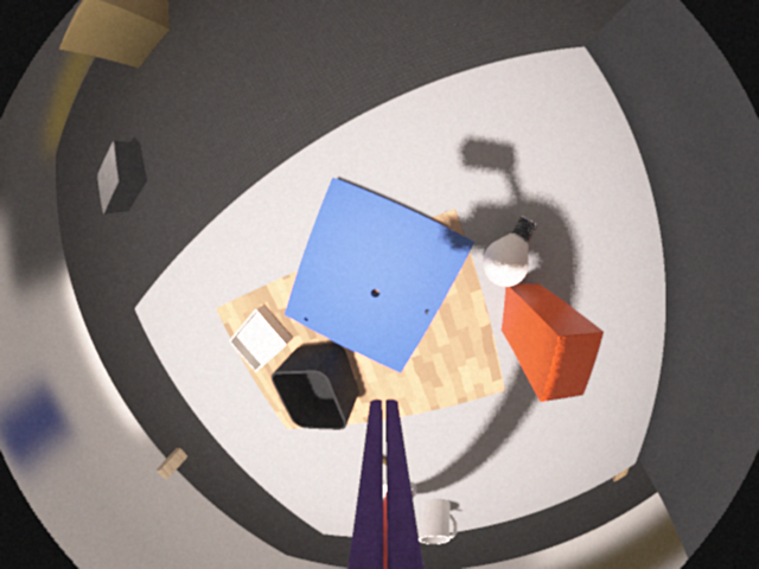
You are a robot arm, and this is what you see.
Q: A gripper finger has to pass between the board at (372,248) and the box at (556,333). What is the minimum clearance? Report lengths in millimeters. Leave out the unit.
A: 69
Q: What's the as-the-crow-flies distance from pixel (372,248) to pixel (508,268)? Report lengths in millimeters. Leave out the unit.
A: 164
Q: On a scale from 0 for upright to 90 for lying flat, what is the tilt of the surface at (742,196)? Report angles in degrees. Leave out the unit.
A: 0
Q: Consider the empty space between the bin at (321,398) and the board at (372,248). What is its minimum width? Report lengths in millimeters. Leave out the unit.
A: 11
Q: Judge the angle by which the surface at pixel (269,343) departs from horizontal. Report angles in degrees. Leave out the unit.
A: 0
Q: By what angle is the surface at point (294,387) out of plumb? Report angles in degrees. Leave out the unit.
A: 0
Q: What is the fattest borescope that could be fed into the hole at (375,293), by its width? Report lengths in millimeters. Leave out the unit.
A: 12
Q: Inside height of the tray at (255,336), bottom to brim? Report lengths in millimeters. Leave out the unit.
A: 21
